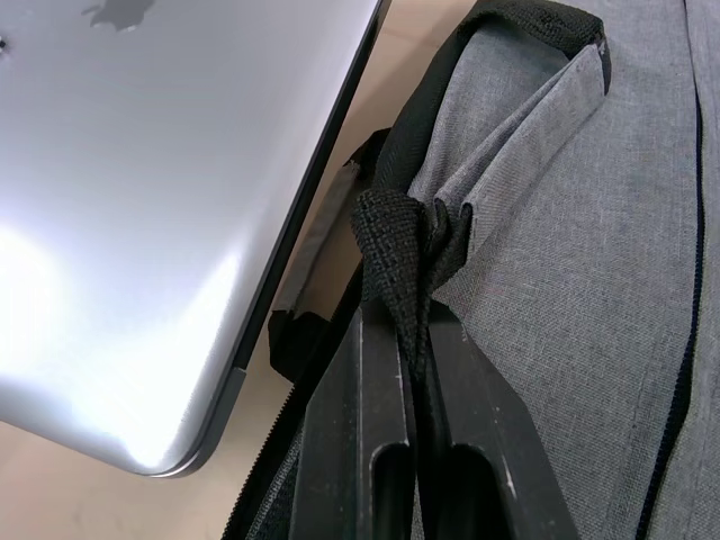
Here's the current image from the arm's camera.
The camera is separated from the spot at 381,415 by 0.061 m.
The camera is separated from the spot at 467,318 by 0.103 m.
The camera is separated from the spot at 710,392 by 0.095 m.
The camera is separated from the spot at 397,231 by 0.084 m.
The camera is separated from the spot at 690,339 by 0.102 m.
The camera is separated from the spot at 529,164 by 0.113 m.
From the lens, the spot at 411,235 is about 0.084 m away.
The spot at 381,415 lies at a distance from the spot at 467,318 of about 0.048 m.
